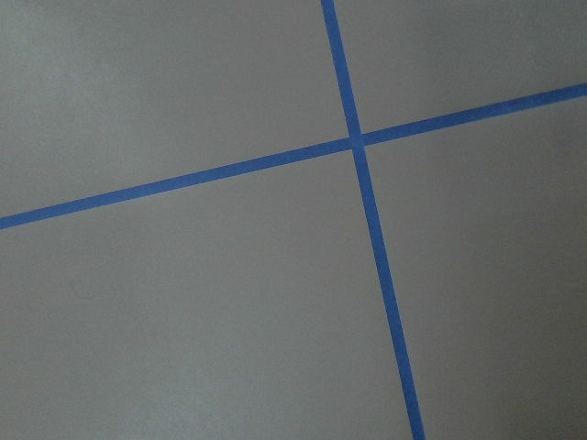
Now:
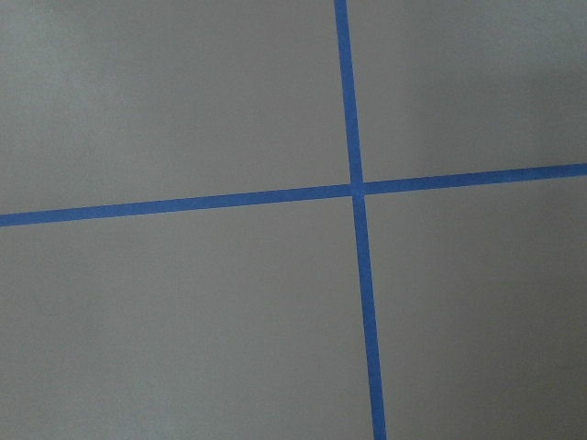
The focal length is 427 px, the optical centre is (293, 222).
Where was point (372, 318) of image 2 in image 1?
[386, 265]
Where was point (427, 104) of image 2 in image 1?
[417, 46]
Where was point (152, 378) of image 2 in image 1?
[185, 344]
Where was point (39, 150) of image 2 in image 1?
[51, 145]
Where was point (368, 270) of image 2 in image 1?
[376, 220]
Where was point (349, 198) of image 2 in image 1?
[350, 151]
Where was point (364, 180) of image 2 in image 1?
[362, 131]
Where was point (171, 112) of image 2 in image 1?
[167, 90]
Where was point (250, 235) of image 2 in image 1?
[258, 199]
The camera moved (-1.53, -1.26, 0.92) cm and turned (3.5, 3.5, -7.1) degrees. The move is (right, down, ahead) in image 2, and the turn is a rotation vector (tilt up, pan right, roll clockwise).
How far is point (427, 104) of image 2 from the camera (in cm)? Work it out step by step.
Same point in image 1: (417, 46)
Lens distortion: small
With the camera's turn undone = (417, 46) rotated by (-3.5, -3.5, 7.1) degrees = (405, 93)
Disparity in x = 405 − 427 = -22 px
Pixels from centre = 405 − 293 = 112 px
Depth = (focal length × move right − pixels from centre × move ahead) / disparity = (427 × (-1.53) − 112 × 0.92) / (-22) = (-653.31 − 103.04) / (-22) = -756.35 / (-22) = 34.4 cm
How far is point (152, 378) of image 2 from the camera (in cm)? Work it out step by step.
Same point in image 1: (185, 344)
Lens distortion: small
With the camera's turn undone = (185, 344) rotated by (-3.5, -3.5, 7.1) degrees = (138, 359)
Disparity in y = 359 − 378 = -19 px
Pixels from centre = 359 − 222 = 137 px
Depth = (focal length × move down − pixels from centre × move ahead) / disparity = (427 × (-1.26) − 137 × 0.92) / (-19) = (-538.02 − 126.04) / (-19) = -664.06 / (-19) = 35.0 cm
